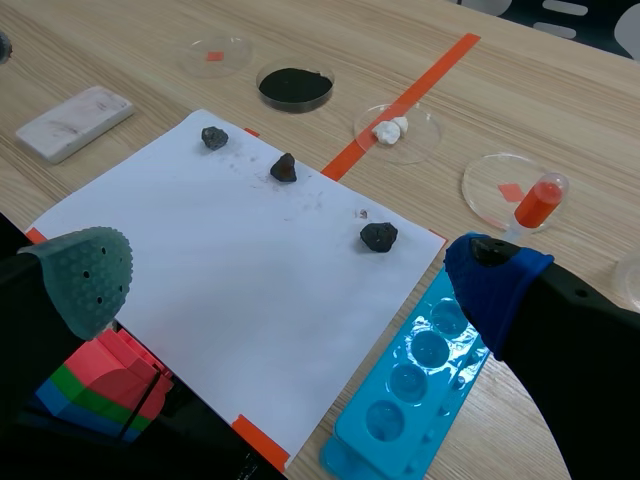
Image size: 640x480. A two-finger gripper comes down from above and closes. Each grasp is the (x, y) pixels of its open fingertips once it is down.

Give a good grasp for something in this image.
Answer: [[374, 260], [380, 221]]

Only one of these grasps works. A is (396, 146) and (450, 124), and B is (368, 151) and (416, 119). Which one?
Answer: B

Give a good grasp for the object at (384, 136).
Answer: [[363, 145], [419, 125]]

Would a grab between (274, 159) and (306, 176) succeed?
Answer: Yes

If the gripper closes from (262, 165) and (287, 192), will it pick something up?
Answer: No

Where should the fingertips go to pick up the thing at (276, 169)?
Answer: [[274, 159], [297, 187]]

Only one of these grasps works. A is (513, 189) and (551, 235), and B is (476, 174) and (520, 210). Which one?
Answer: A

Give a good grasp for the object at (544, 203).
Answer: [[516, 188], [551, 235]]

